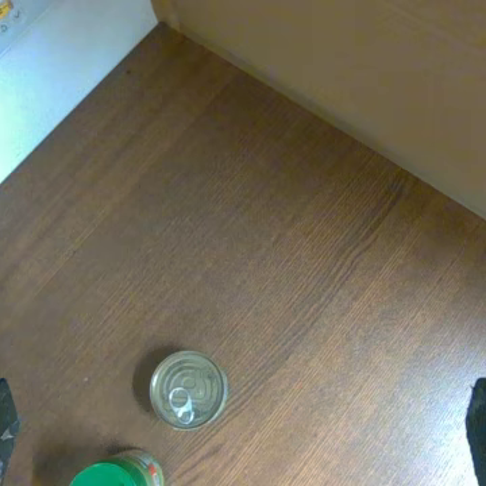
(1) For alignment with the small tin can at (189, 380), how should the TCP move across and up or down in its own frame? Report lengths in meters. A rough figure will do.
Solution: Left by 0.06 meters, then down by 0.24 meters.
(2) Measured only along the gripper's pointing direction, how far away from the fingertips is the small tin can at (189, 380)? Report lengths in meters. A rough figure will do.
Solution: 0.27 meters.
